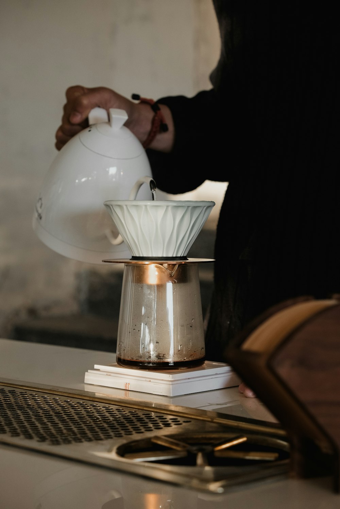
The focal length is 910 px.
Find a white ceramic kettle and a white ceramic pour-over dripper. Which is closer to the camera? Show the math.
White ceramic kettle: pixel (89, 189), depth ≈ 106.9 cm
White ceramic pour-over dripper: pixel (159, 225), depth ≈ 94.5 cm
Depths: 94.5 < 106.9
Closer to the camera: white ceramic pour-over dripper
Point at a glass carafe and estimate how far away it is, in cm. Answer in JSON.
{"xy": [160, 315], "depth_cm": 95.2}
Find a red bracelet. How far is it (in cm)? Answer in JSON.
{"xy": [155, 120], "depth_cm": 131.9}
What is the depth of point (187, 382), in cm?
94.2
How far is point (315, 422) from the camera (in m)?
0.686
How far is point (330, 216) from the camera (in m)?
1.181
